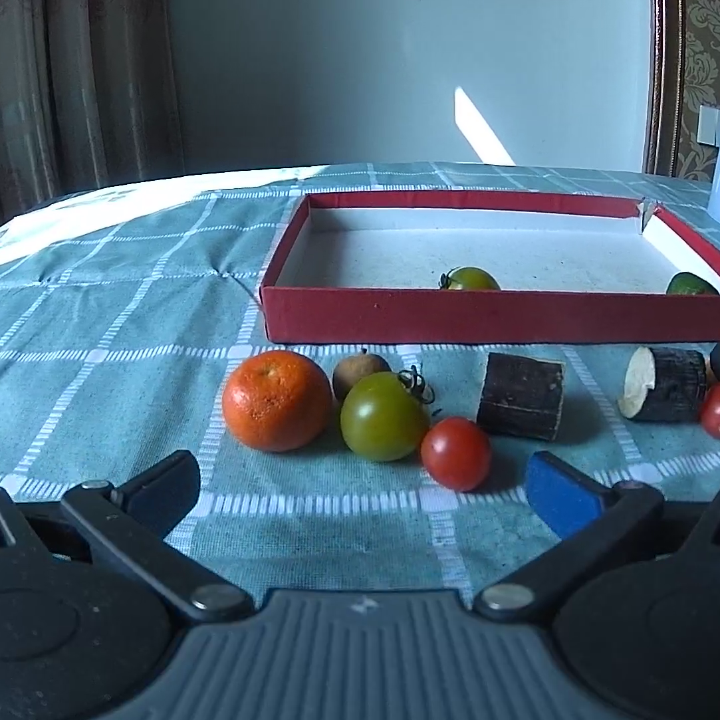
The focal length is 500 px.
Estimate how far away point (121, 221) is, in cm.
48.1
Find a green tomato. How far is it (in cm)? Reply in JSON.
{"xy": [469, 278], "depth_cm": 25.7}
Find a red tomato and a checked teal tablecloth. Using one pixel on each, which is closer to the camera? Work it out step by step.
Red tomato: at (456, 454), depth: about 16.8 cm
Checked teal tablecloth: at (46, 346), depth: about 26.8 cm
Compare the depths: 16.8 < 26.8
Answer: red tomato
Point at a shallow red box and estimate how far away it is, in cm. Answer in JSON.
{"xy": [511, 316], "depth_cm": 24.9}
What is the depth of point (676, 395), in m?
0.185
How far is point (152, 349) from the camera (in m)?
0.262
